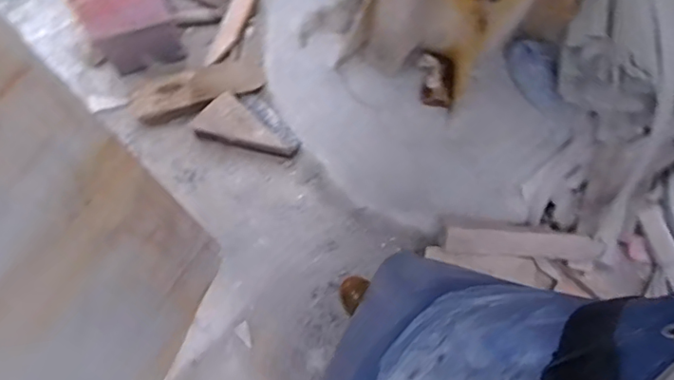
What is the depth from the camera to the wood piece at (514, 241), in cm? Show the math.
Opposite edges: (445, 239), (604, 249)
True span across the view ≈ 37.9 cm
Apparent span = √((604 − 445)² + (249 − 239)²) = 159 px
Focal length ≈ 570 px
Depth = focal length × true span ÷ apparent span = 570 × 37.9 ÷ 159 = 135.9 cm
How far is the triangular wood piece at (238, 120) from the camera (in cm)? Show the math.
Opposite edges: (213, 99), (288, 157)
True span across the view ≈ 24.6 cm
Apparent span = √((288 − 213)² + (157 − 99)²) = 95 px
Depth = focal length × true span ÷ apparent span = 570 × 24.6 ÷ 95 = 147.6 cm
